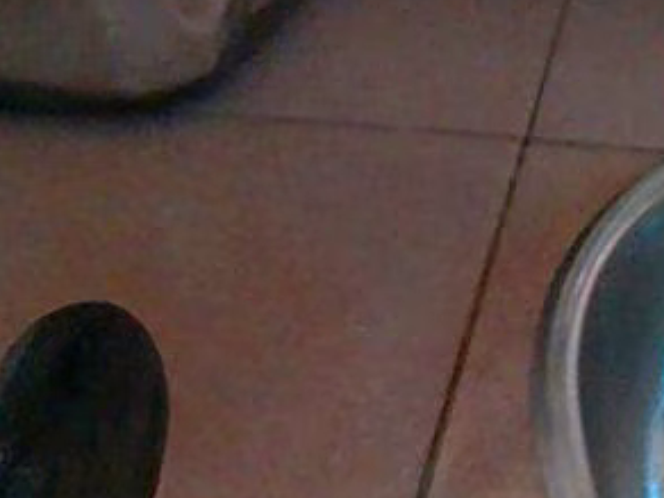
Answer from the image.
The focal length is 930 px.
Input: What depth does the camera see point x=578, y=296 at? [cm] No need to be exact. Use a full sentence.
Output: The z-distance from the camera to point x=578, y=296 is 14 cm.
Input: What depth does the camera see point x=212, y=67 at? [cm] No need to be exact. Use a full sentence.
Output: The z-distance from the camera to point x=212, y=67 is 25 cm.
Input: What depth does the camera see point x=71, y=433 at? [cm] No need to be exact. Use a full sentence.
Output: The z-distance from the camera to point x=71, y=433 is 8 cm.
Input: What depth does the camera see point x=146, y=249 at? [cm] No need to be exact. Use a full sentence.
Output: The z-distance from the camera to point x=146, y=249 is 21 cm.
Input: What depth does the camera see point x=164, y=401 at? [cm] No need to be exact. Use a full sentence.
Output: The z-distance from the camera to point x=164, y=401 is 10 cm.
